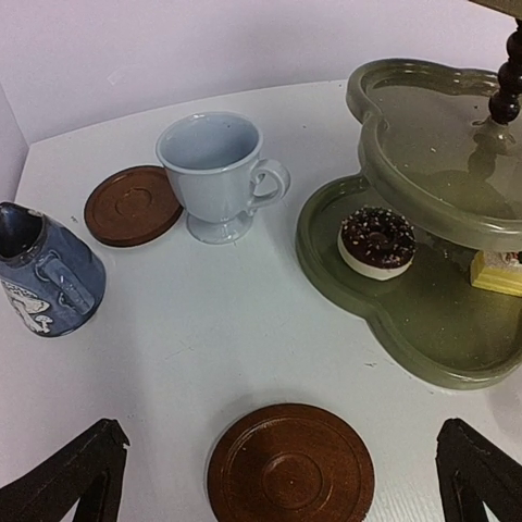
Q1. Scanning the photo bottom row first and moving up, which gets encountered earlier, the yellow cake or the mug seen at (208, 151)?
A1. the yellow cake

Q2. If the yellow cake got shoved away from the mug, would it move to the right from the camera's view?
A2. yes

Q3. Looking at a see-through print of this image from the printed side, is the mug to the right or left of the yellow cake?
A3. left

